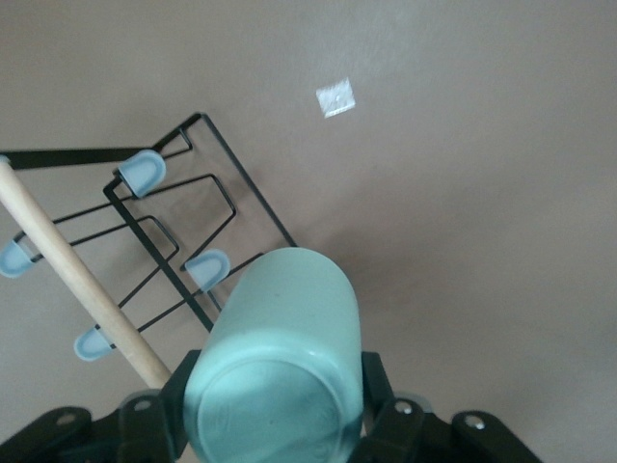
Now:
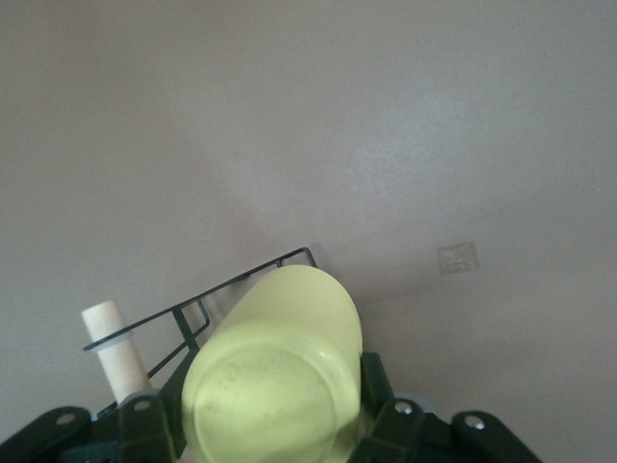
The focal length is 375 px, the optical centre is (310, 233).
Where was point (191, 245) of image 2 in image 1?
[106, 135]
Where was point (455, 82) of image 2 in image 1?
out of view
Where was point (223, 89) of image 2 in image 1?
out of view
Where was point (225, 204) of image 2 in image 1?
[125, 90]
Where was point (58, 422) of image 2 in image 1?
on the gripper
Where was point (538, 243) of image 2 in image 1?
[400, 75]
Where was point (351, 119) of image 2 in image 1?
out of view
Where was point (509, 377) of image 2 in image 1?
[391, 200]
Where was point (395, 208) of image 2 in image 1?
[272, 66]
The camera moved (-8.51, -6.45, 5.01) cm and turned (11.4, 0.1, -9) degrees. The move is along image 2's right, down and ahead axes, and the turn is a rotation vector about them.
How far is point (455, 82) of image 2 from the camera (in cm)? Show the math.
Same point in image 1: out of view, so can't triangulate
Depth by eye ~ 29.3 cm
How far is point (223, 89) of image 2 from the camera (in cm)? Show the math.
Same point in image 1: out of view, so can't triangulate
Depth by eye ~ 32.2 cm
